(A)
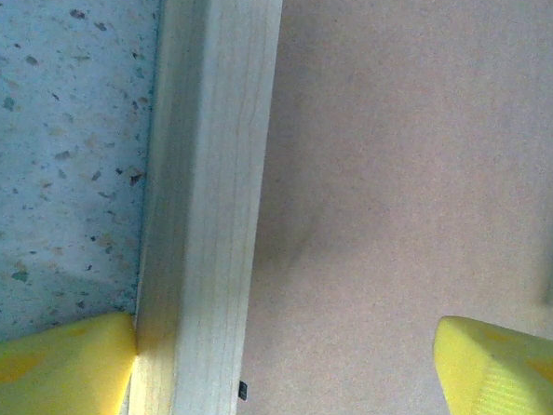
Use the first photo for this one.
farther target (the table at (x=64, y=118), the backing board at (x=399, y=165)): The backing board
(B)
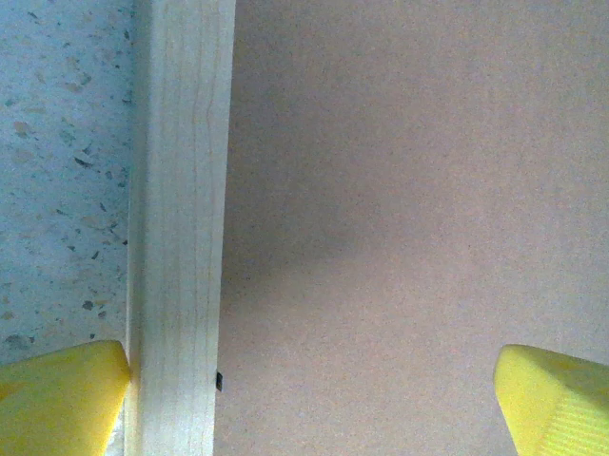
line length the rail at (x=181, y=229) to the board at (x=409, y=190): 98 mm
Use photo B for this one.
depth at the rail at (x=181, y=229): 84 mm
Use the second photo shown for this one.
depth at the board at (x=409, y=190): 151 mm
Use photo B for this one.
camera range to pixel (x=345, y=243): 138 mm
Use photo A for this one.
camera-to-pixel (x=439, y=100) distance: 155 mm
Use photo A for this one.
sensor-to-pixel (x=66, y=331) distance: 79 mm
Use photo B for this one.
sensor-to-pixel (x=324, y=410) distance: 140 mm
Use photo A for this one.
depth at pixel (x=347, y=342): 153 mm
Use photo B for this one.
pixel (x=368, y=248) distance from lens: 143 mm
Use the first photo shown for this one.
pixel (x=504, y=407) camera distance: 66 mm
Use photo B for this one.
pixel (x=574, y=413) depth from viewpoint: 67 mm
